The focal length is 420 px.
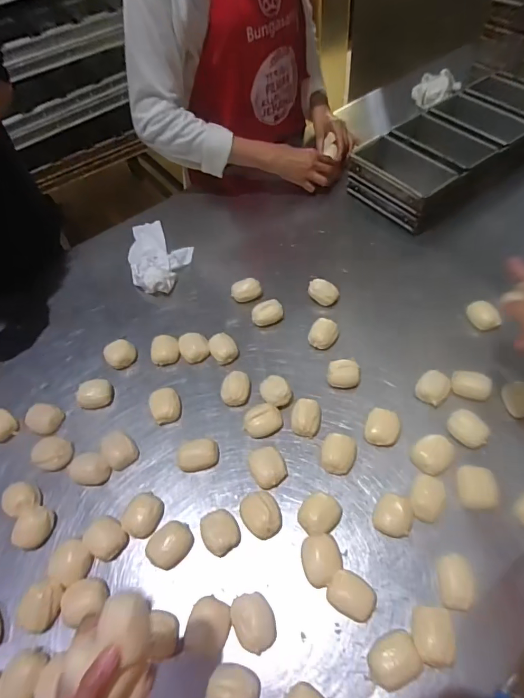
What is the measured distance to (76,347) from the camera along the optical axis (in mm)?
829

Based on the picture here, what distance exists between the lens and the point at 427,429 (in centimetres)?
63.6

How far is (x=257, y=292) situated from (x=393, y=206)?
362mm

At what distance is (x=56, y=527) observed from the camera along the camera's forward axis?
23.81 inches

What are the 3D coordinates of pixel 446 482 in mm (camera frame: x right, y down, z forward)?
(263, 191, 584)

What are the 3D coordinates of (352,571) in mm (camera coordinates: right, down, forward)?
(118, 290, 535)

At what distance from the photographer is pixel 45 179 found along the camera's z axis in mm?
1644

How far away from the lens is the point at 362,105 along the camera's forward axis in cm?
120.8

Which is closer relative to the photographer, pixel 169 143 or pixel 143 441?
pixel 143 441

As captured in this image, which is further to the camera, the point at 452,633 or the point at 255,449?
the point at 255,449

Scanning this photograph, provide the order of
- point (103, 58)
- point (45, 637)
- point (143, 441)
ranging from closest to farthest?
point (45, 637) < point (143, 441) < point (103, 58)

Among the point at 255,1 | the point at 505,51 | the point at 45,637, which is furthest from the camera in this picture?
the point at 505,51

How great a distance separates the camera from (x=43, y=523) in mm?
607

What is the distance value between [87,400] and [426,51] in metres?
1.946

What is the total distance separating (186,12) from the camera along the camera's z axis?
0.829 meters

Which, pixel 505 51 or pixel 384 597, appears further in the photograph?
pixel 505 51

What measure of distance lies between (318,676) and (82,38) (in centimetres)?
190.6

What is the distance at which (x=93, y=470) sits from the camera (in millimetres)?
644

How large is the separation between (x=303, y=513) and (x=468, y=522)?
22.2 centimetres

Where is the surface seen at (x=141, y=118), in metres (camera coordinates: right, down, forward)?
(-0.253, -0.486, 0.904)

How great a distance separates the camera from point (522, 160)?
0.952m

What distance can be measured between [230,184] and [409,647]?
1.006 metres

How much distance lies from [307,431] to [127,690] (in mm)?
372
